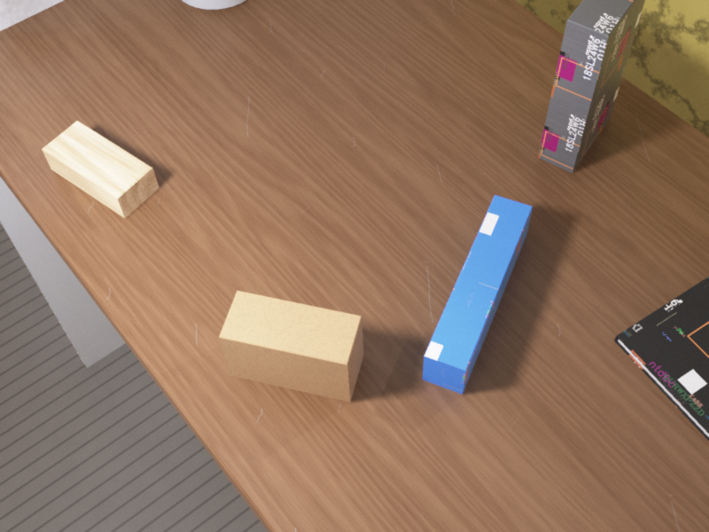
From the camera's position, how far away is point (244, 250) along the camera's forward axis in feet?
2.853

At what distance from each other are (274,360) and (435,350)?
13.5cm

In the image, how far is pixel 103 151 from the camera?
90.3cm

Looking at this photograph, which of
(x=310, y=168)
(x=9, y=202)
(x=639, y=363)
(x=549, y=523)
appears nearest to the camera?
(x=549, y=523)

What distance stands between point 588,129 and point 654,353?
232mm

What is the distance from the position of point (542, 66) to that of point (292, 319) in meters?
0.454

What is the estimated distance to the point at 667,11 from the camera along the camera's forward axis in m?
1.232

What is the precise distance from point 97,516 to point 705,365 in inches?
41.31

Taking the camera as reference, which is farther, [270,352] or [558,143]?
[558,143]

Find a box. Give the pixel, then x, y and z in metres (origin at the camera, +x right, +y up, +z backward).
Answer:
[476,295], at (0.106, -0.026, -0.780)

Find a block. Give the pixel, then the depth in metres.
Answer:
(101, 168), 0.889 metres

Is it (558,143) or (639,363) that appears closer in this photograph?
(639,363)

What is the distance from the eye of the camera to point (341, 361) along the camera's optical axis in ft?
2.359

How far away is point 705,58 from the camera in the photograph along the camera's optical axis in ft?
4.019

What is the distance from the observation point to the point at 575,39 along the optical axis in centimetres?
78.6

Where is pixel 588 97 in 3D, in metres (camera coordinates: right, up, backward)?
(0.216, 0.156, -0.825)

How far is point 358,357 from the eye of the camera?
2.528ft

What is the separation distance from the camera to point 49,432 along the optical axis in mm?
1549

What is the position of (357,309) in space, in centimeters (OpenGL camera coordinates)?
(0.3, -4.1, -82.8)
